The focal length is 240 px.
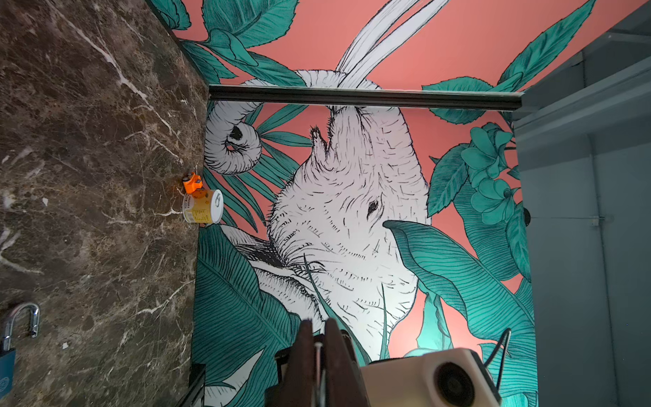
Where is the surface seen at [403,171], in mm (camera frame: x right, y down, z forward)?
(238, -93, 734)

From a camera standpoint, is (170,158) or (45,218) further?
(170,158)

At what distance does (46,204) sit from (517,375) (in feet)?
3.460

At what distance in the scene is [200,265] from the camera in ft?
2.190

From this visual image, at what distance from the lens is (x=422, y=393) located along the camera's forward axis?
158mm

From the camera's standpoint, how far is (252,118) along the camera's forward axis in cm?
71.5

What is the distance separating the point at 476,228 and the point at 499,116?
1.158ft

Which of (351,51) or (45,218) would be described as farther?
(351,51)

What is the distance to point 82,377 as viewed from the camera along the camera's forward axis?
290 mm

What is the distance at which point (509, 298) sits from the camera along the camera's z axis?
71.5cm

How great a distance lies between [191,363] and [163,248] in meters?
0.355

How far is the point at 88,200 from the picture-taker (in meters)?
0.289

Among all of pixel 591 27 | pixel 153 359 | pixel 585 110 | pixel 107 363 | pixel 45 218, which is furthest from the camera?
pixel 585 110

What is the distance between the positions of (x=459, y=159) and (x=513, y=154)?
175 millimetres

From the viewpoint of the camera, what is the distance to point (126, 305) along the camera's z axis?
1.174 feet

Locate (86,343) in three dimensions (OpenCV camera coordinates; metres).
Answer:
(-0.303, 0.165, 0.294)

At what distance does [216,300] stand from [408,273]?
1.805 ft

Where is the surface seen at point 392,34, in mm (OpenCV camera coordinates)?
(148, -353, 523)

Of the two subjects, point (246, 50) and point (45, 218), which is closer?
point (45, 218)

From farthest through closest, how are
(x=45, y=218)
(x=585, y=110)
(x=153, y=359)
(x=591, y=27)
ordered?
(x=585, y=110) → (x=591, y=27) → (x=153, y=359) → (x=45, y=218)

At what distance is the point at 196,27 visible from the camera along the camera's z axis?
48.5 cm

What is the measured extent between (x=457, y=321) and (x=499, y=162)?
18.51 inches

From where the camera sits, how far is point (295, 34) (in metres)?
0.513
